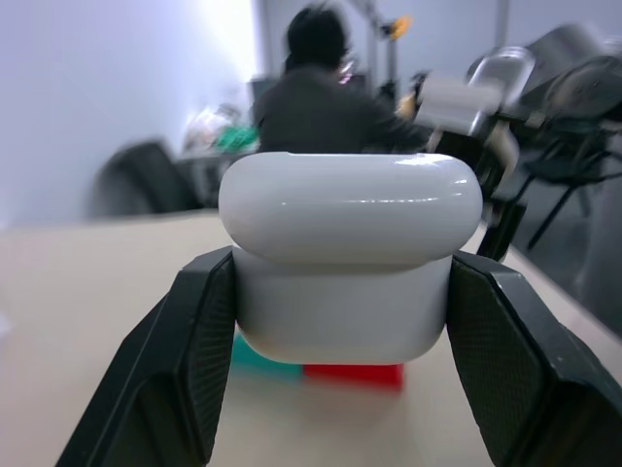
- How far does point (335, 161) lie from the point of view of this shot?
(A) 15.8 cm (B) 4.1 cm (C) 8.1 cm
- C
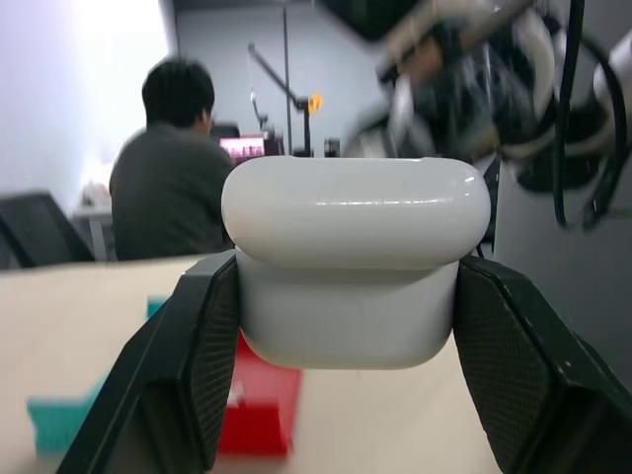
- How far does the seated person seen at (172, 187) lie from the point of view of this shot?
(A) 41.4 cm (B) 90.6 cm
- B
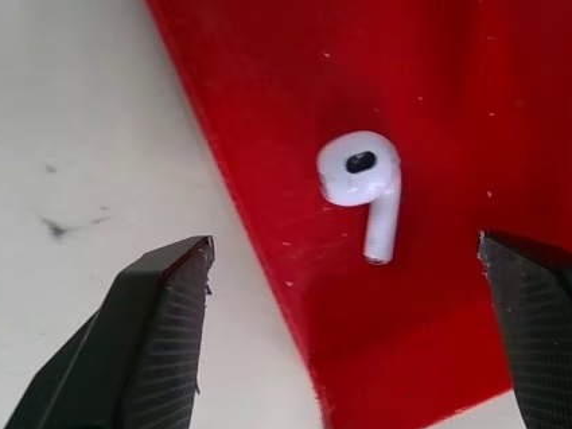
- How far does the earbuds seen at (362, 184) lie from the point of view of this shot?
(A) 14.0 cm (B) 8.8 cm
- A
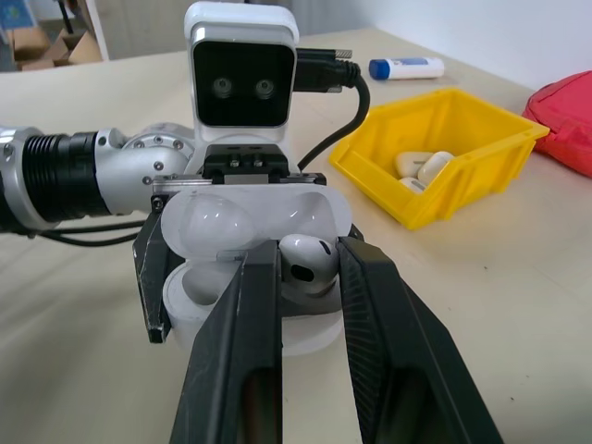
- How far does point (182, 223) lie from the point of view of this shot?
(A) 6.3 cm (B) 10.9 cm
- B
